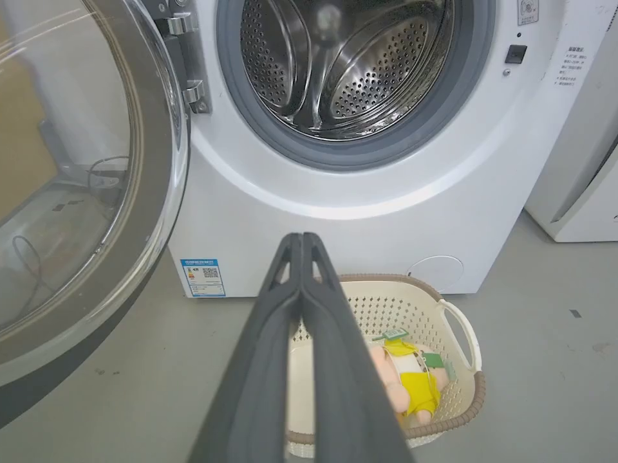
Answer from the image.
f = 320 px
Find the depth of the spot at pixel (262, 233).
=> 0.536 m
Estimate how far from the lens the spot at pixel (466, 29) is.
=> 0.369 m
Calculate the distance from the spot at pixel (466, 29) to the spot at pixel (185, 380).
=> 0.675 m
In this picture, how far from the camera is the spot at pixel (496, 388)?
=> 0.534 m
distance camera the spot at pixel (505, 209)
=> 0.514 m
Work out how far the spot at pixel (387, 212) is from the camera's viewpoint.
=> 0.514 m
